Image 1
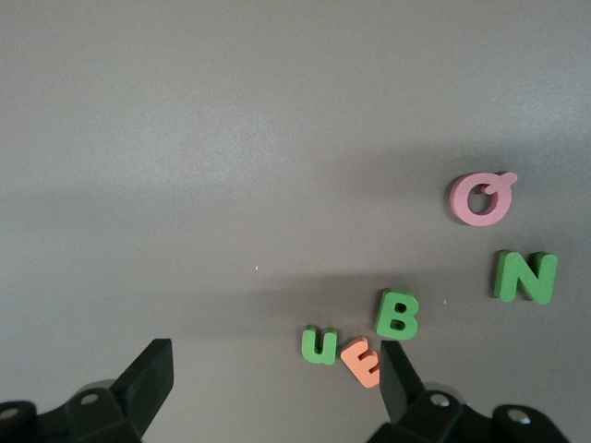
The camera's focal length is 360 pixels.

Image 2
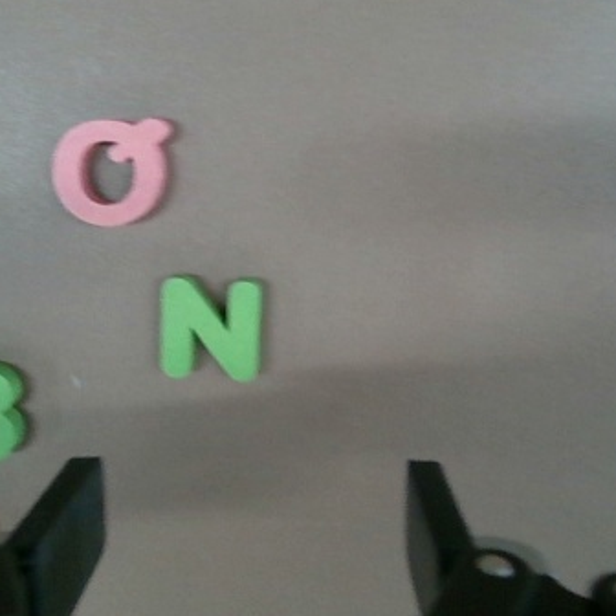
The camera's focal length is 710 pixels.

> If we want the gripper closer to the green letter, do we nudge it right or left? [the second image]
left
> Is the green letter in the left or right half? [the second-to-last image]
right
